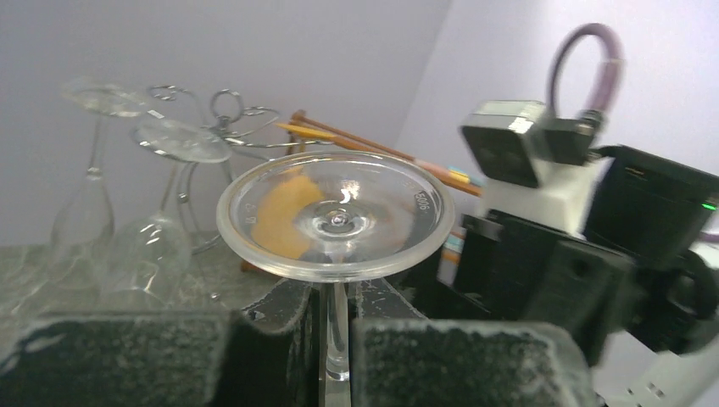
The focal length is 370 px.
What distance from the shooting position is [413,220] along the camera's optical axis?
0.11 metres

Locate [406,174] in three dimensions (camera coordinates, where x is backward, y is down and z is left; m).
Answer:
(-0.128, -0.011, -0.017)

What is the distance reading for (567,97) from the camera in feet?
2.52

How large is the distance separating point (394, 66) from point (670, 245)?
0.84 m

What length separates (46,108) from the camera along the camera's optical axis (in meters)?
0.53

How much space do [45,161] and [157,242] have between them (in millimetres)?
394

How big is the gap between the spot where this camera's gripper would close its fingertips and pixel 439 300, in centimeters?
9.5

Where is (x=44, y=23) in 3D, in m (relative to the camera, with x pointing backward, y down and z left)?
(-0.484, -0.244, 0.420)

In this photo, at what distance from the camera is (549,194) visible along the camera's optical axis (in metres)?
0.19

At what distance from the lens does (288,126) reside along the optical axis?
0.69 m

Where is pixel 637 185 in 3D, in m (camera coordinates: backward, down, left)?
(-0.192, -0.011, -0.148)

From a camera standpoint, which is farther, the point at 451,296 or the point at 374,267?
the point at 451,296

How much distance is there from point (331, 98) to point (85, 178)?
0.51 metres

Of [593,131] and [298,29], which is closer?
[593,131]

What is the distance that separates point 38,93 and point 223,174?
31.7 cm

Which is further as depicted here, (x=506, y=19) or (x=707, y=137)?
(x=506, y=19)

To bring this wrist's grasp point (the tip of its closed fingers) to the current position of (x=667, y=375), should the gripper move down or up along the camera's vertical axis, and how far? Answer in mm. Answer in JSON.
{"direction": "down", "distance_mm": 184}

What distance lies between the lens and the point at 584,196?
7.64 inches

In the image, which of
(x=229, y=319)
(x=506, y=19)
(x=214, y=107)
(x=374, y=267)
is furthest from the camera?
(x=506, y=19)

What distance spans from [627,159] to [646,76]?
2.166 feet

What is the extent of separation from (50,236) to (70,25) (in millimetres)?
341

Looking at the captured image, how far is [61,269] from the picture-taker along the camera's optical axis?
0.56 meters

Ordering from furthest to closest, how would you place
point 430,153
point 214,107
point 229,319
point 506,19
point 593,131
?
1. point 430,153
2. point 506,19
3. point 214,107
4. point 593,131
5. point 229,319

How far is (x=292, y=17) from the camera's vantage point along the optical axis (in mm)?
702

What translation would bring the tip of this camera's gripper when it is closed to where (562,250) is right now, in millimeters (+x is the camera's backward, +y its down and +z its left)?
(-6, 2, -93)

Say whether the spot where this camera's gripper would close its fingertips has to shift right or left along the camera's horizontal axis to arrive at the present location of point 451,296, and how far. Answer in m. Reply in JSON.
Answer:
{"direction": "right", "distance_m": 0.060}

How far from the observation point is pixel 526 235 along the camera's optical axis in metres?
0.18
